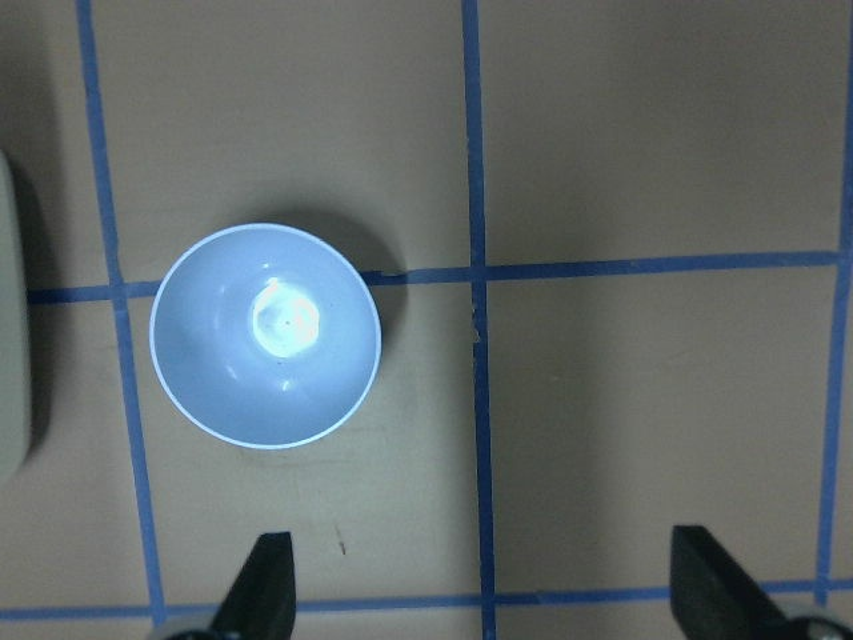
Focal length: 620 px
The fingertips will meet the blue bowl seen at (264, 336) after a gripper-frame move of 125 millimetres to the left, 19 millimetres up and 255 millimetres forward.
